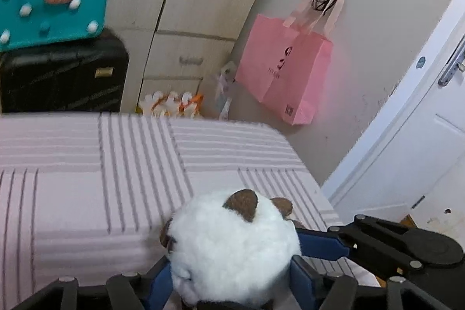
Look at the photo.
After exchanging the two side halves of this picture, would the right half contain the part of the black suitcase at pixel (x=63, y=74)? Yes.
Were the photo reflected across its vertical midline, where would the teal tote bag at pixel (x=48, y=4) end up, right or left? Right.
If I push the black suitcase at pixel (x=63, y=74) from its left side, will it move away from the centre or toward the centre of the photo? Toward the centre.
